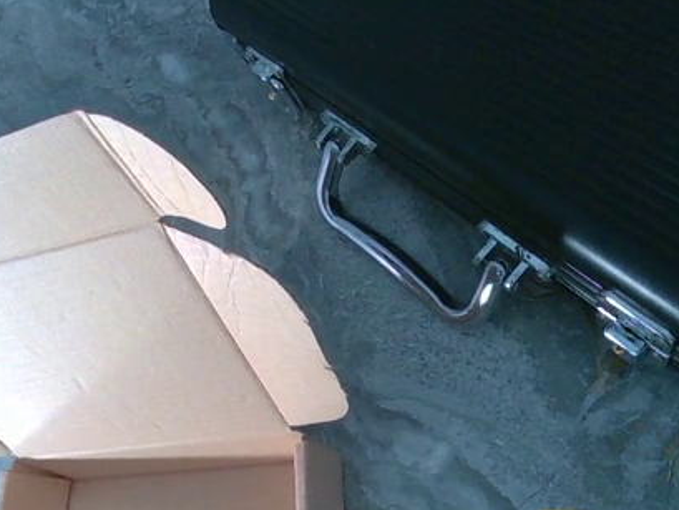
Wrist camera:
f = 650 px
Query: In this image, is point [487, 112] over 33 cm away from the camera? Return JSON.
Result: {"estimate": false}
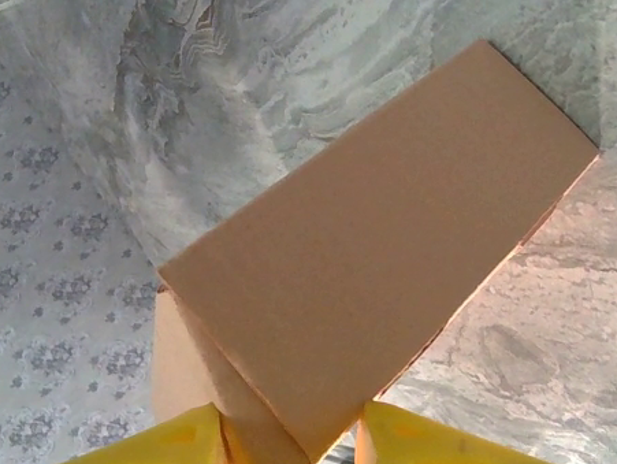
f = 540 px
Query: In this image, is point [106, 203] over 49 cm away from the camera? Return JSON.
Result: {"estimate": true}
